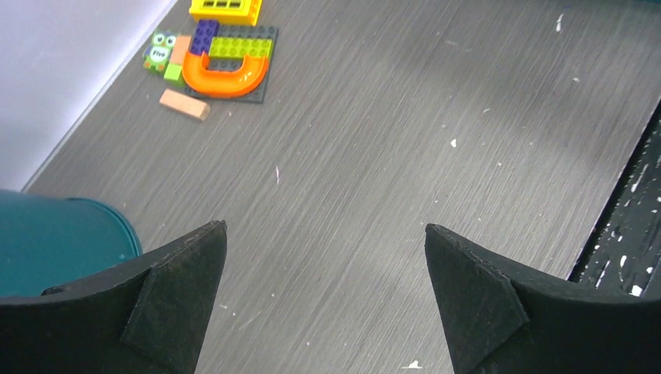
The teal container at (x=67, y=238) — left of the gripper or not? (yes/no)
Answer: Yes.
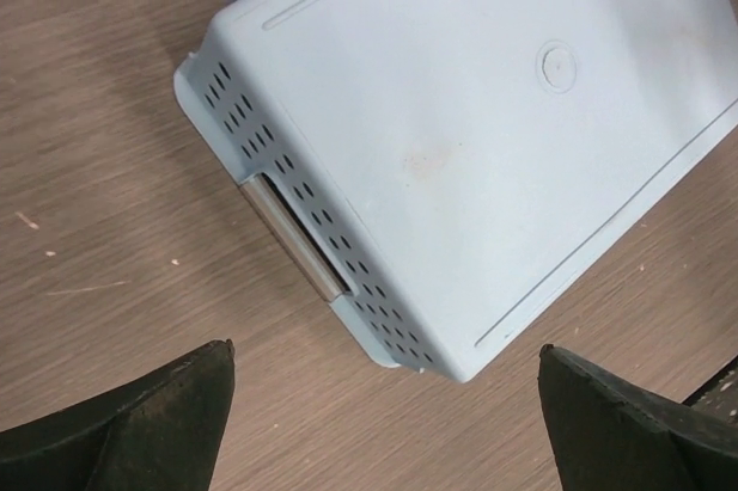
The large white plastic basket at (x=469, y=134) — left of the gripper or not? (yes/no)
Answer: No.
